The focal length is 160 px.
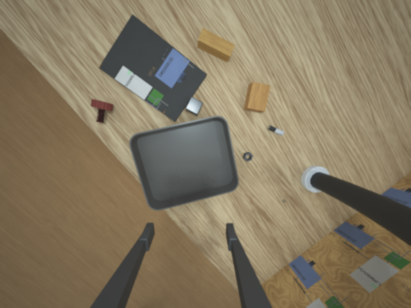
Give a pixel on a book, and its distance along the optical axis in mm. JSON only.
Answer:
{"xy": [152, 68], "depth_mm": 418}

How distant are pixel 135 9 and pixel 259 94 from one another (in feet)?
1.296

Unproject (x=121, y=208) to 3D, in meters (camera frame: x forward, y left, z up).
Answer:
(1.096, 0.590, -0.384)

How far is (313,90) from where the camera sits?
491 mm

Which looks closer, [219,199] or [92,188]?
[219,199]

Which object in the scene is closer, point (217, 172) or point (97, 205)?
point (217, 172)

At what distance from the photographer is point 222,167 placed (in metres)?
0.494

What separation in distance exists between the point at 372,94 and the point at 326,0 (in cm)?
32.2

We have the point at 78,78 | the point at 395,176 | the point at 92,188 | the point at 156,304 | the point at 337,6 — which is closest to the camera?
the point at 78,78

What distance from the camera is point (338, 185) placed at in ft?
1.367

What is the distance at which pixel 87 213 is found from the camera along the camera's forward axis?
107.7cm

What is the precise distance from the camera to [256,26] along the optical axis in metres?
0.444

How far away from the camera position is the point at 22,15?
0.383 metres

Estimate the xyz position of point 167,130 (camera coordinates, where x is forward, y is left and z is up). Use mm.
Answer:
(458, 110, 69)

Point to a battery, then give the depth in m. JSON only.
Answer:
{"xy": [275, 130], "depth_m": 0.483}

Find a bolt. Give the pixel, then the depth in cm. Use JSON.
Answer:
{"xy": [101, 109], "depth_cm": 40.4}

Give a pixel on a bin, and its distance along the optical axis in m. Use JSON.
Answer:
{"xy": [185, 162], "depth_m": 0.478}

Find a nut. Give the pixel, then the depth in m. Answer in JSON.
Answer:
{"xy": [250, 156], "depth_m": 0.495}

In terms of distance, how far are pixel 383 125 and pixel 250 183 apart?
503 millimetres

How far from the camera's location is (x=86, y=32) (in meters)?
0.402

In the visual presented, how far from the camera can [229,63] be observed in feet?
1.481

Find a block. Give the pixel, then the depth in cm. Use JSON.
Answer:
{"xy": [194, 106], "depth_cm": 42.5}

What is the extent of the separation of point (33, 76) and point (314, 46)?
4.641ft
